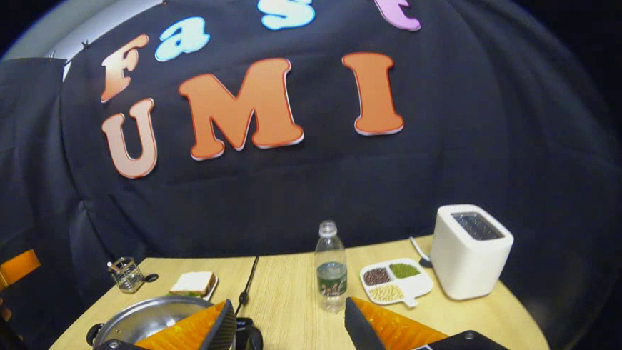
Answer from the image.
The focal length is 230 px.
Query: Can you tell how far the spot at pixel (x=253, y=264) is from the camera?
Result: 23.5 inches
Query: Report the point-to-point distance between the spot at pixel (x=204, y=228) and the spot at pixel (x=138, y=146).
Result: 15.6 inches
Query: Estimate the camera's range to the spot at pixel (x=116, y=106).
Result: 21.4 inches
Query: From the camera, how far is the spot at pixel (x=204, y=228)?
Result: 26.5 inches
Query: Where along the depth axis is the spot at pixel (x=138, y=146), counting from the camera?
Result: 23.2 inches
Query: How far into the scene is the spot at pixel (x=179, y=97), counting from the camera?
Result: 22.5 inches
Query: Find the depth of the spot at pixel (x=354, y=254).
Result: 23.9 inches
